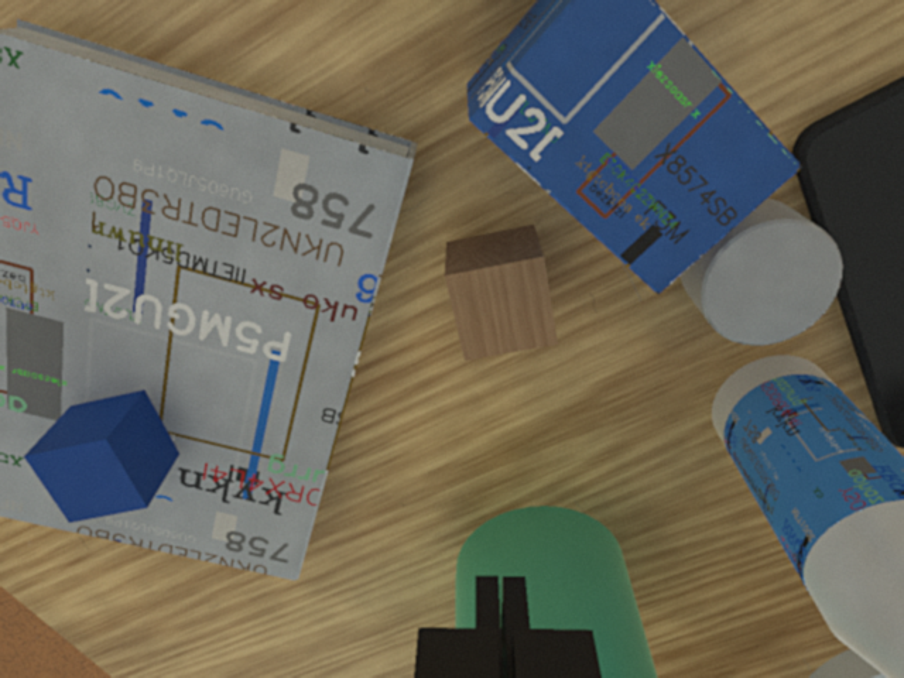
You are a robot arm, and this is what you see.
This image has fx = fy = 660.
The off-center distance of the book from the gripper centerline is 106 millimeters left.
Looking down the gripper's axis, the fingertips are behind the bottle by 59 millimeters.
Pointing the fingers straight at the box at (627, 130) calls for a shift of 31 millimeters right and 93 millimeters up.
To aim the arm at the cylinder, jog it 93 millimeters right and 39 millimeters up.
The TCP, moving up or down in the tool frame to center on the book, needs to go 34 millimeters up.
The sideways and vertical offset from the gripper's axis to point (423, 206) is 25 millimeters left and 56 millimeters up.
Measured left/right from the fingertips, the bottle sits 104 millimeters right.
When the block at (499, 293) and the cube at (105, 456) are compared by distance to the fingertips, the closer is the block.
